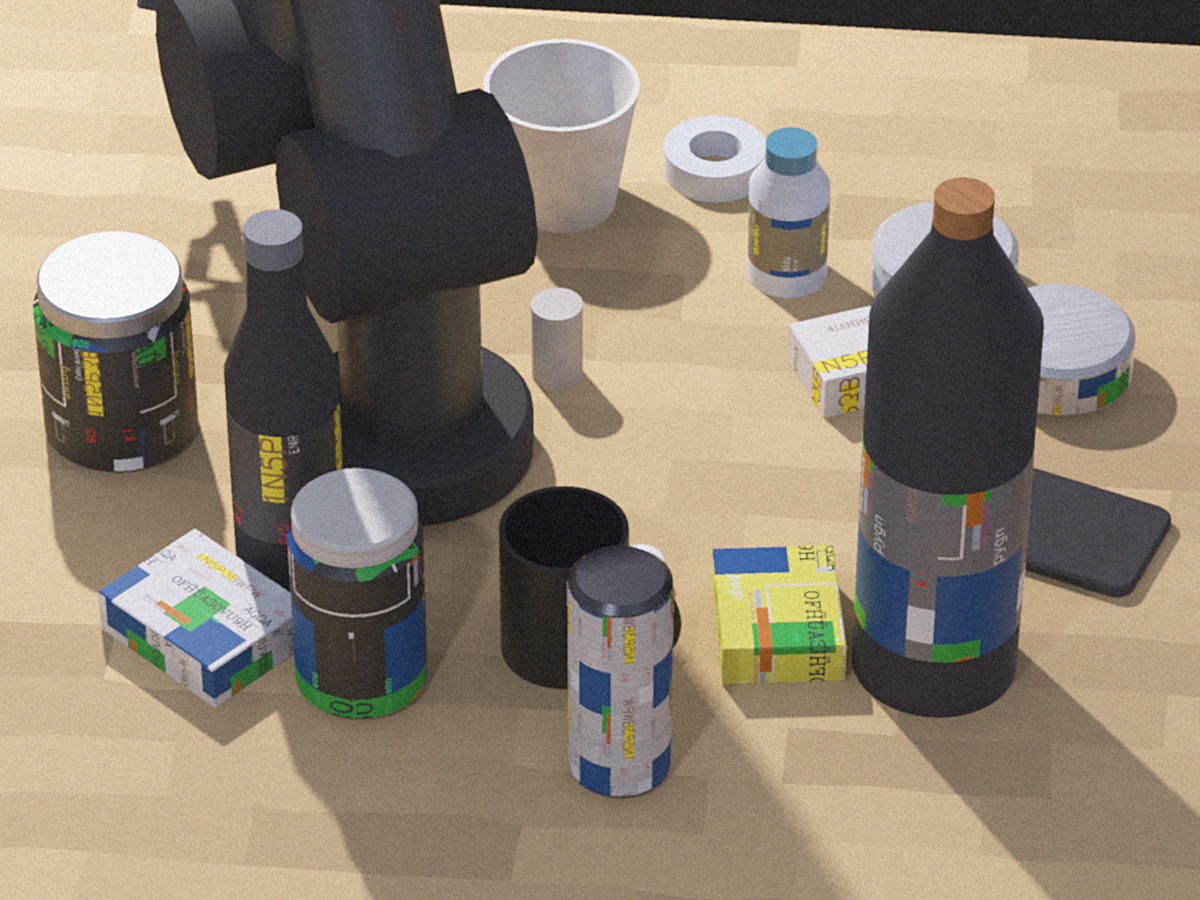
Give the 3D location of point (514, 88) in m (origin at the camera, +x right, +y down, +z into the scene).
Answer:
(-0.051, -0.215, 2.763)

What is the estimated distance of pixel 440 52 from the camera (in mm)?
2457

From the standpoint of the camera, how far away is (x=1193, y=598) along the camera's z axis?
2513mm

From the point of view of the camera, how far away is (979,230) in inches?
89.42

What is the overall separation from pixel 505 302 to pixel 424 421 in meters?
0.185

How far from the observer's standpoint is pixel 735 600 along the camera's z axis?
2474 millimetres

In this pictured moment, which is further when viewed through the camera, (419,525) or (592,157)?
(592,157)

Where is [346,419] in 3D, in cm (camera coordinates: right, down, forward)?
(-14.0, -1.7, 257.1)

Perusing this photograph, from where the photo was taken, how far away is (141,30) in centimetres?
291.7

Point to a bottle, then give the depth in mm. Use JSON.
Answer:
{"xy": [277, 396], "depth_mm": 2421}

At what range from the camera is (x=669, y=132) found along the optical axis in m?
2.803

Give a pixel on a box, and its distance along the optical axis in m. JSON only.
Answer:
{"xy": [201, 617], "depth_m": 2.460}

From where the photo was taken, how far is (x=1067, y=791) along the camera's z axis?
7.874ft

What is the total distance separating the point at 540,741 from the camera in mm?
2428

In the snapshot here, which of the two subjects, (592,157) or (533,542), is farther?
(592,157)

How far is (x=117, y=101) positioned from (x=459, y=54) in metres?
0.215

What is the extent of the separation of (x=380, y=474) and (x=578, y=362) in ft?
0.874

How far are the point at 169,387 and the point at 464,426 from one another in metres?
0.164
